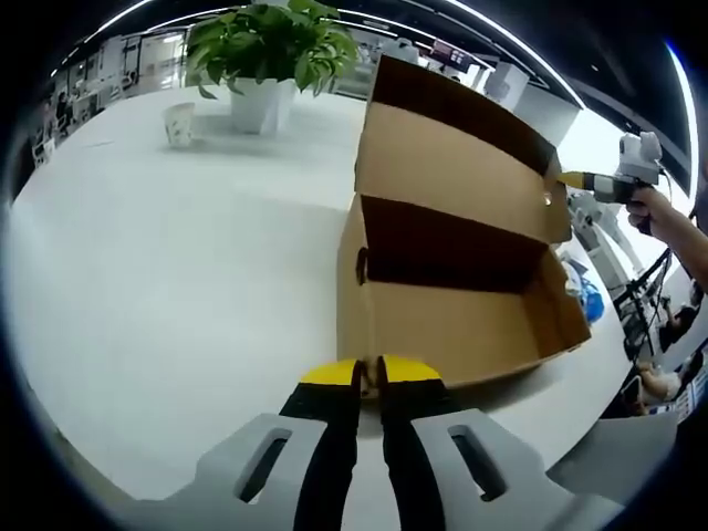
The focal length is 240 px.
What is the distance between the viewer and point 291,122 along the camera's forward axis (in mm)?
492

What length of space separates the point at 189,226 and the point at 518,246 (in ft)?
1.336

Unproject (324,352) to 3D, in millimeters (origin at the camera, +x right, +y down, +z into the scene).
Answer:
(-34, 82, 192)

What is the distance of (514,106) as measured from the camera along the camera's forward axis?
4.462 meters

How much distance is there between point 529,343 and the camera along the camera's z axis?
24.2 cm

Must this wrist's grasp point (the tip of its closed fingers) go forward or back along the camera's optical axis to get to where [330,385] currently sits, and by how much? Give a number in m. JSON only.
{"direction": "back", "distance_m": 0.040}

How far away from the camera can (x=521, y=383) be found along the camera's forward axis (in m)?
0.215

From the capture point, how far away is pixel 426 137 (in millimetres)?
236

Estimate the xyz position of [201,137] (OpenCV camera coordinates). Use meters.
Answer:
(-0.342, -0.255, 0.361)

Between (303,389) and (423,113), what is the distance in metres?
0.287

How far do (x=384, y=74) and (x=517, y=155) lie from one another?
218mm

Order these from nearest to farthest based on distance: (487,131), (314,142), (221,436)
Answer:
(221,436), (487,131), (314,142)

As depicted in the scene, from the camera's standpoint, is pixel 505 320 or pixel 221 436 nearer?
pixel 221 436

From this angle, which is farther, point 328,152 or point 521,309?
point 328,152

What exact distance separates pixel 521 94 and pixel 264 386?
749.0cm

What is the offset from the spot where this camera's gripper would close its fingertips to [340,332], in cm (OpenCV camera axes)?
(-1.7, 1.1, 6.4)

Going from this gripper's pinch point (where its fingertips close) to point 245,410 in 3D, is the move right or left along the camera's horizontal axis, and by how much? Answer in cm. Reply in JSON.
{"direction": "left", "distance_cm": 9.1}

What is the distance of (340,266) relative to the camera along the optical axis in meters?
0.227

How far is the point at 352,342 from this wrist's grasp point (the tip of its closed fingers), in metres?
0.018

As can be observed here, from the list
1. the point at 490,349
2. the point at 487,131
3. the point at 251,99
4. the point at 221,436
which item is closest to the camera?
the point at 221,436

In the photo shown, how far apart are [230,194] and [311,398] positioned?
0.979ft

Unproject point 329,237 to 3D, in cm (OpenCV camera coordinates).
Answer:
(-4.2, -2.5, 28.0)

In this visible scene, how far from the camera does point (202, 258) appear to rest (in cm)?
20.9

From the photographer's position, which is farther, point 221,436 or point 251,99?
point 251,99

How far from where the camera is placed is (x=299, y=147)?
0.408m

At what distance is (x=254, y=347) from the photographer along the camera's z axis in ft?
0.574

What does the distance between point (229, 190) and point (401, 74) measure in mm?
266
